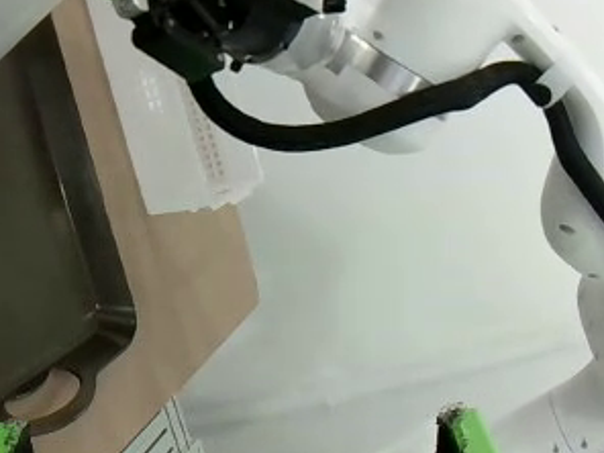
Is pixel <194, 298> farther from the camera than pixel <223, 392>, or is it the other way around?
Pixel <223, 392>

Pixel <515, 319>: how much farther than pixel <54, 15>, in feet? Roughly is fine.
4 feet

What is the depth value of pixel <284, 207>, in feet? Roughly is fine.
6 feet

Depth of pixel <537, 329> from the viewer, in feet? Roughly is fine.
6 feet

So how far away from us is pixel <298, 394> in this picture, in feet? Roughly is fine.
7 feet

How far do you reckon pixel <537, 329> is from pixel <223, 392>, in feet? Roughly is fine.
3 feet

